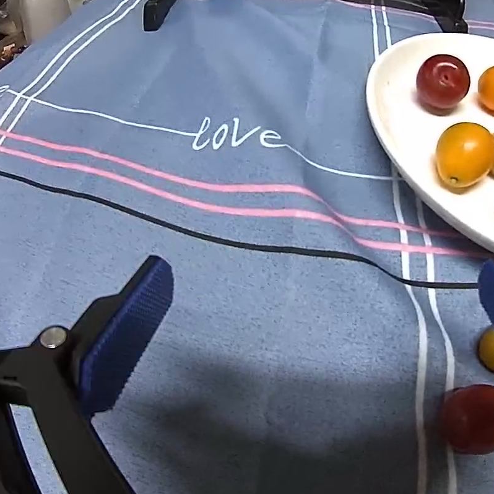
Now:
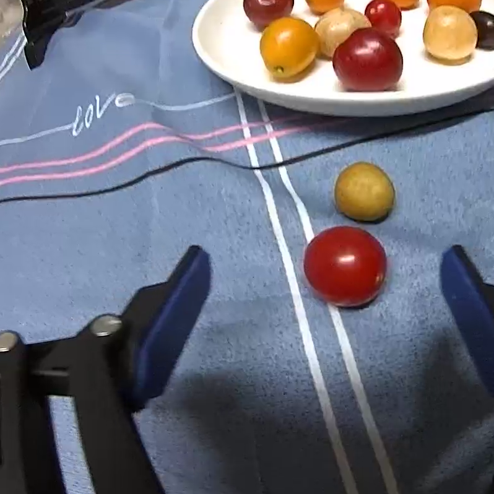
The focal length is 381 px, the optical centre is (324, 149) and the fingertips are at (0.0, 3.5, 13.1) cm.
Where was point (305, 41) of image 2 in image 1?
[487, 157]
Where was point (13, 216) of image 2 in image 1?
[101, 223]
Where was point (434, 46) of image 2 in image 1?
out of view
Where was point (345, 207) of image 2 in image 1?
[486, 357]
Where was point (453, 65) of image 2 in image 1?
out of view
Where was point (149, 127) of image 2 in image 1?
[301, 192]
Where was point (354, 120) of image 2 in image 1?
out of view
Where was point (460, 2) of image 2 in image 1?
out of view
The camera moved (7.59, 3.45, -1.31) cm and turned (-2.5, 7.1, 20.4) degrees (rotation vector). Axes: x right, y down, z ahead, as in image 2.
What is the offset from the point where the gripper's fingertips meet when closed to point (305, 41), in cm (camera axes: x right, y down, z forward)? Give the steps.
Match in image 1: (487, 157)
Lens distortion: too large to triangulate
Depth ≈ 23.1 cm
Right of the camera ≈ -1.2 cm
Down from the camera ≈ -6.8 cm
Offset = (right, down, depth) - fingertips = (-1.2, -6.8, 23.1) - (0.0, 3.5, 13.1) = (-1.2, -10.3, 10.0) cm
Between the fingers? no
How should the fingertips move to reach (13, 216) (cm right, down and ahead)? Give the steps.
Match in image 1: (101, 223)
Lens distortion: large, but it has little effect on this depth
With the camera's turn undone = (101, 223) rotated by (2.5, -7.1, -20.4) degrees = (78, 298)
Shift in y = 298 - 216 = 82 px
Pixels from centre = 298 - 149 = 149 px
Depth = (focal length · move down - pixels from centre · move ahead) / shift = (381 · 3.45 - 149 · (-1.31)) / 82 = (1314.45 - (-195.19)) / 82 = 1509.64 / 82 = 18.4 cm
Right of the camera ≈ -20.2 cm
Down from the camera ≈ 4.3 cm
Offset = (right, down, depth) - fingertips = (-20.2, 4.3, 18.4) - (0.0, 3.5, 13.1) = (-20.2, 0.8, 5.3) cm
Between the fingers? no
